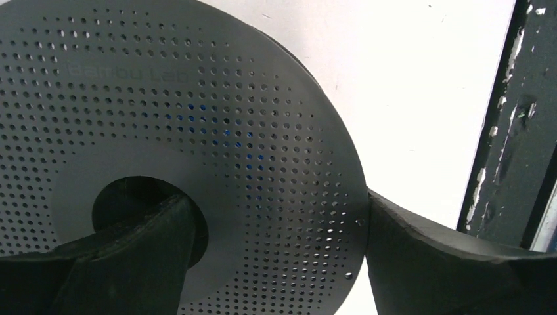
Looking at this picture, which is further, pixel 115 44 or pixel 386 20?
pixel 386 20

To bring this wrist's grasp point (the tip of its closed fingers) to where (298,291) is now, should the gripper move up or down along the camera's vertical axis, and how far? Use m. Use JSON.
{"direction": "down", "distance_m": 0.046}

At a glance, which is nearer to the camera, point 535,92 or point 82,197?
point 82,197

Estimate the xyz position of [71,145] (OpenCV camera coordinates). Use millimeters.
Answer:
(-83, -5, 111)

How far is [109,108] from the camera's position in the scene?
0.11 meters

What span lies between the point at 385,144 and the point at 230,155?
10.9 centimetres

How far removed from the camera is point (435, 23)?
0.15 meters

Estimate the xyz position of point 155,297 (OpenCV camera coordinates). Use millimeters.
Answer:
(-43, 48, 96)

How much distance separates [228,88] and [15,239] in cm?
12.0

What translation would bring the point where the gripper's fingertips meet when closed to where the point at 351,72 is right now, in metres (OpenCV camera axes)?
(0.043, -0.068, 0.015)

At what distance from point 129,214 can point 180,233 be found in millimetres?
30

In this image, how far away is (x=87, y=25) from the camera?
0.10m

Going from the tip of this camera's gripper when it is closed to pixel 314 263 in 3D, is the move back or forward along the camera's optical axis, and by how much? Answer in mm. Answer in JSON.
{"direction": "back", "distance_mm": 18}

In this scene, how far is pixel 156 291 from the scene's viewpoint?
9.7 cm

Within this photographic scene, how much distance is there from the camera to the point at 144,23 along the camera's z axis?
0.10 m

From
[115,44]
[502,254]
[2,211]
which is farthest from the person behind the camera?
[2,211]

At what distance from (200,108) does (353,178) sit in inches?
2.61

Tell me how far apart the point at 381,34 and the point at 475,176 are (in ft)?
0.36

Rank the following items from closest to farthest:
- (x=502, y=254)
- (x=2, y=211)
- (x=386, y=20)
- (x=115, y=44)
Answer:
(x=502, y=254), (x=115, y=44), (x=2, y=211), (x=386, y=20)

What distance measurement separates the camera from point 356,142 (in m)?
0.18

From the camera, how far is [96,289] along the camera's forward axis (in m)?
0.07

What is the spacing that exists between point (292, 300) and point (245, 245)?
1.56 inches

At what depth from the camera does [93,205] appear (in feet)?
0.39

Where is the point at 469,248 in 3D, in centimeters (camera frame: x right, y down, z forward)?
(4.7, 2.2, 6.9)

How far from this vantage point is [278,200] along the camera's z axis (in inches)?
4.66

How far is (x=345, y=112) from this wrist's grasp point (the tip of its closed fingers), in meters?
0.07
